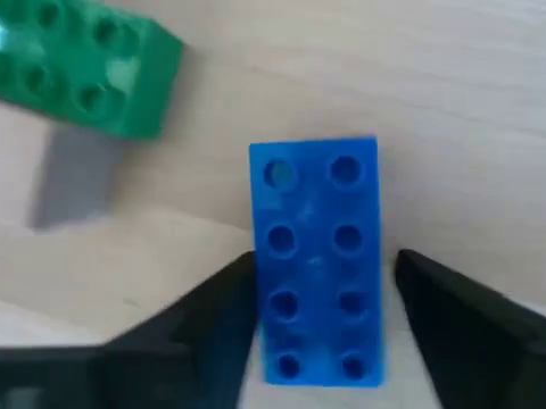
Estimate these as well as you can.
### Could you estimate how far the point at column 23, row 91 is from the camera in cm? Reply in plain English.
About 10.3 centimetres from the camera.

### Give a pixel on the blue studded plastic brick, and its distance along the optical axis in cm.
column 314, row 257, 9.3 centimetres

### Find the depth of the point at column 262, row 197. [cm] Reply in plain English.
Around 9.4 centimetres.

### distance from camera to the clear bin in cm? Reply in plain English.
There isn't a clear bin in this view.

